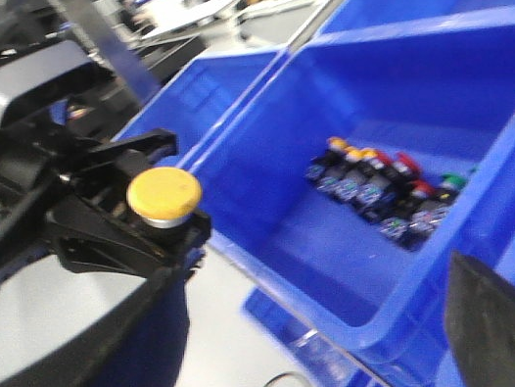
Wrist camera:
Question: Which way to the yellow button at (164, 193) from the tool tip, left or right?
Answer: left

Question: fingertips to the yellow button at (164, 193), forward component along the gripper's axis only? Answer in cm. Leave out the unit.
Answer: 14.4

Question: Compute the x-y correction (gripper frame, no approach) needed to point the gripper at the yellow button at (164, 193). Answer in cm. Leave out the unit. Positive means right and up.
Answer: -8.0, -3.6

